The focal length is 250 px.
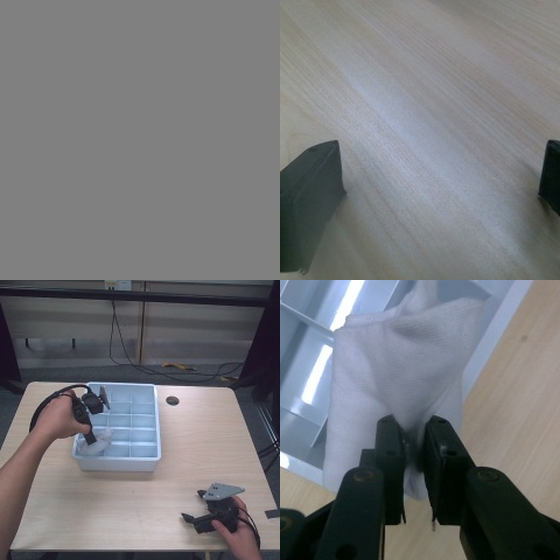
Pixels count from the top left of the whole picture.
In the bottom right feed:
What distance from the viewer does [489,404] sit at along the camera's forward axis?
245 mm

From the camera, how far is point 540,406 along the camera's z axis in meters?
0.256

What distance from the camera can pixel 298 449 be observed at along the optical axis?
14.8 centimetres

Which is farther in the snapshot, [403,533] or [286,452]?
[403,533]

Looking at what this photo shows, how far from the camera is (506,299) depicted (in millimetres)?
148

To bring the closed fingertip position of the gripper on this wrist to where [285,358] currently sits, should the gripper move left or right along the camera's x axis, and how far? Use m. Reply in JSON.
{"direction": "left", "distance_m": 0.106}

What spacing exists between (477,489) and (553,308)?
9.27 inches

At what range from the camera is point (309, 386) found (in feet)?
0.671

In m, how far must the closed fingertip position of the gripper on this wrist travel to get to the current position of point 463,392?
0.053

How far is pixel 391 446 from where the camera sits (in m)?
0.083

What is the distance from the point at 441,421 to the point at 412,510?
16.8 cm

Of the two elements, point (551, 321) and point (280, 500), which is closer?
point (280, 500)

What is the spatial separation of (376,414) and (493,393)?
6.26 inches

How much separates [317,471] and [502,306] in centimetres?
14.1

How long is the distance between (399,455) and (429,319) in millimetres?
48

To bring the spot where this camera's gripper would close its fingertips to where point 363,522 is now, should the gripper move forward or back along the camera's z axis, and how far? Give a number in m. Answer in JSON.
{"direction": "back", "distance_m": 0.060}

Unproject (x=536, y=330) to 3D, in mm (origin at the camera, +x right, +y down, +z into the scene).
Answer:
(103, -81, 243)

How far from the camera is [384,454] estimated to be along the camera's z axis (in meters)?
0.078

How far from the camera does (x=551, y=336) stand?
247mm

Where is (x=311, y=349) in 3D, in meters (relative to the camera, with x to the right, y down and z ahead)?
(-0.090, -0.059, 0.200)

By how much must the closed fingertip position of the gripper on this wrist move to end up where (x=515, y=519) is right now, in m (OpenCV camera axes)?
(0.026, 0.014, -0.056)

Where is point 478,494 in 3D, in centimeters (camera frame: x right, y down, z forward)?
(1.4, 1.9, 6.5)

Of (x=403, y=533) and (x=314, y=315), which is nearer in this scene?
(x=314, y=315)

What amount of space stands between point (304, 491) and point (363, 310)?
168 millimetres

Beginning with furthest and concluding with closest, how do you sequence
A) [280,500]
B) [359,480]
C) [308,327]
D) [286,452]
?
1. [280,500]
2. [308,327]
3. [286,452]
4. [359,480]

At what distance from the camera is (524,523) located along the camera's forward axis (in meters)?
0.057

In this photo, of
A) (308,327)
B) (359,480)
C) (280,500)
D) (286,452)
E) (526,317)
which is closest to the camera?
(359,480)
